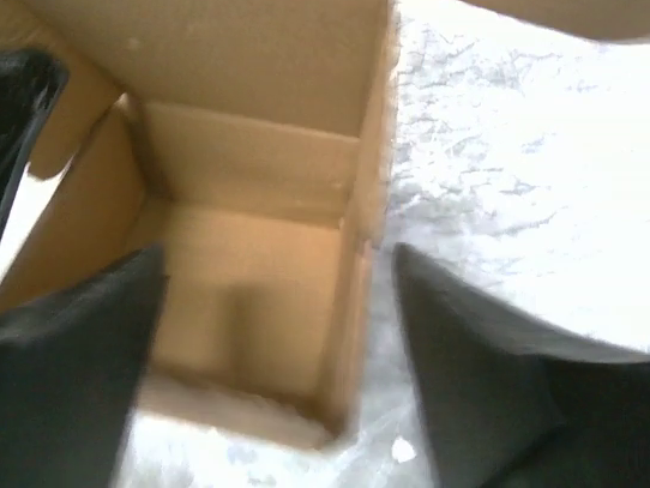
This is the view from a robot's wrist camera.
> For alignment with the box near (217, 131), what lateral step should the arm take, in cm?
2.6 cm to the left to line up with the box near (217, 131).
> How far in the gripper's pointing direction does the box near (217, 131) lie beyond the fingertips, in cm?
6.0 cm.
